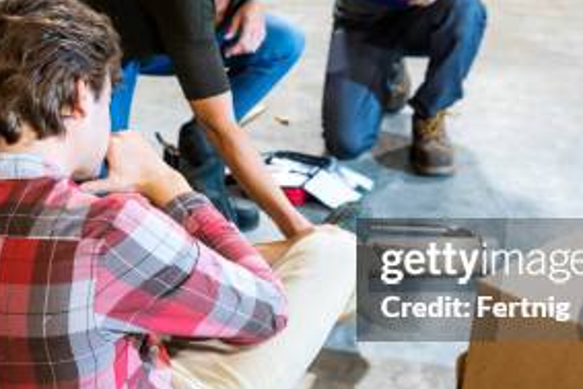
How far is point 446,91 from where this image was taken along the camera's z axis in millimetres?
3741

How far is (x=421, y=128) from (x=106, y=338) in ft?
8.03

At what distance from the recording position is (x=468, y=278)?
298cm

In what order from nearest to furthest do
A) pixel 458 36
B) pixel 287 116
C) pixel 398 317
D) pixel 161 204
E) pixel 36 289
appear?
1. pixel 36 289
2. pixel 161 204
3. pixel 398 317
4. pixel 458 36
5. pixel 287 116

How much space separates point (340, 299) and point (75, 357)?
2.52 ft

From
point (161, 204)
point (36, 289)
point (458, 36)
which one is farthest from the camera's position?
point (458, 36)

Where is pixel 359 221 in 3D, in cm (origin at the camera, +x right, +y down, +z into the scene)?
(19, 7, 281)

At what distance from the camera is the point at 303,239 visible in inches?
86.6

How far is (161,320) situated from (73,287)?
0.18m

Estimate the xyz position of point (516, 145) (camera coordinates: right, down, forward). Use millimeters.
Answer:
(915, -204, 4130)

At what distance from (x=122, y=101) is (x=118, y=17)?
0.33 m

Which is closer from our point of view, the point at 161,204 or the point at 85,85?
the point at 85,85

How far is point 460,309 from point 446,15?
1264 millimetres

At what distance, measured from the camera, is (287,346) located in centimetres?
201

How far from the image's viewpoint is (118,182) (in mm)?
1910

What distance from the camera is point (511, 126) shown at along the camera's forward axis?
170 inches

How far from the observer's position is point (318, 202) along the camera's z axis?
3427 millimetres

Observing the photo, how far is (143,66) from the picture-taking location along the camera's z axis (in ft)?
10.2

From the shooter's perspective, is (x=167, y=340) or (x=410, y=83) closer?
(x=167, y=340)

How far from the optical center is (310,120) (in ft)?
14.2

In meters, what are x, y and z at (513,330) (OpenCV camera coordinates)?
(0.46, 0.28, 2.12)

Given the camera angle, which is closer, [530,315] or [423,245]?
[530,315]

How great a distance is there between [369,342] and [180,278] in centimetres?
128
